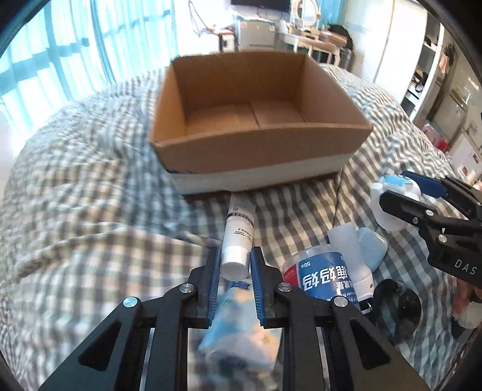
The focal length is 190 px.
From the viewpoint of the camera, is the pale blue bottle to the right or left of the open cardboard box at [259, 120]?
right
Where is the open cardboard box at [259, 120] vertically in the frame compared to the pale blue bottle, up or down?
up
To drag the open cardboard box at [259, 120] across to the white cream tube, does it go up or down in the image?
down
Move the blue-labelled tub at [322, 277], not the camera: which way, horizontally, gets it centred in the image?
left
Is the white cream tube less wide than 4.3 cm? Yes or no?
yes
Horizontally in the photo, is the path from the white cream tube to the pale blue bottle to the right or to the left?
right
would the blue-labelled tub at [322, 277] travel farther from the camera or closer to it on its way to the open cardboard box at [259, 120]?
farther
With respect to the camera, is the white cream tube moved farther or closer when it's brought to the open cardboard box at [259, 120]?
farther
